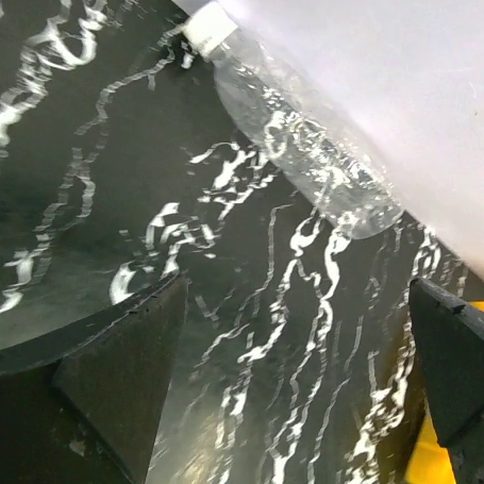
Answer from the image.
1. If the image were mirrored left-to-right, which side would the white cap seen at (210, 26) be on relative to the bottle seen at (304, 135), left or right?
right
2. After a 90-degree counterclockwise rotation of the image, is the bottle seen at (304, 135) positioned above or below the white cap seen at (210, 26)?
above
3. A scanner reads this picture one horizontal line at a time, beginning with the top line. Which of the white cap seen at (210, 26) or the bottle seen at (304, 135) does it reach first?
the white cap
